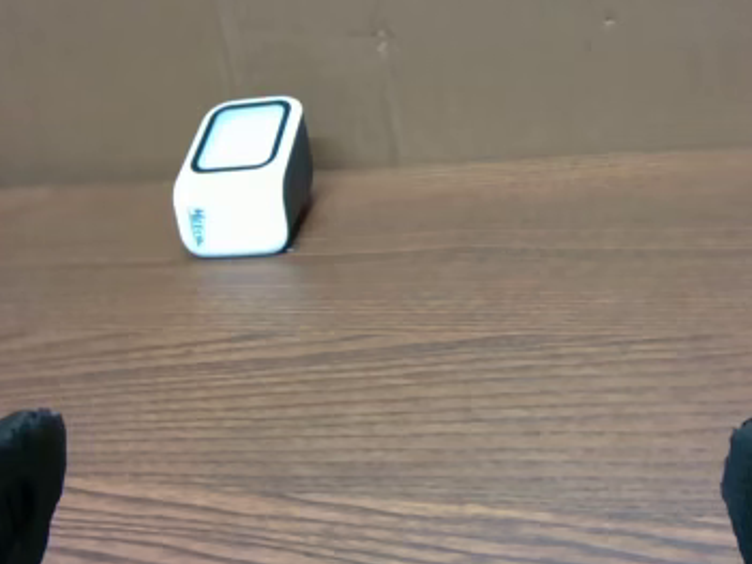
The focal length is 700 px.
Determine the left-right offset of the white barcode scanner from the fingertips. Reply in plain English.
That's 117 mm left.
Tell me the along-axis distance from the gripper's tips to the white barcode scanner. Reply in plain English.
That'd be 400 mm.
